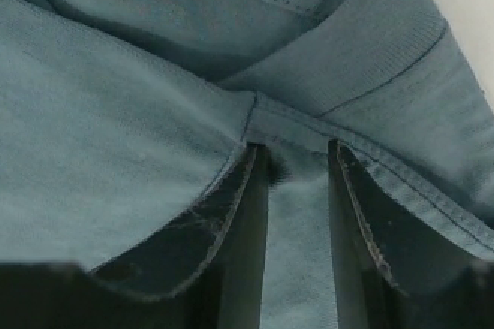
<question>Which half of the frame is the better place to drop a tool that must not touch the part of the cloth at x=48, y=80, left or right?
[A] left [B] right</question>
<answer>[B] right</answer>
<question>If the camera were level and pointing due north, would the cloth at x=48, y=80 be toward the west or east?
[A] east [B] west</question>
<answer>[B] west</answer>
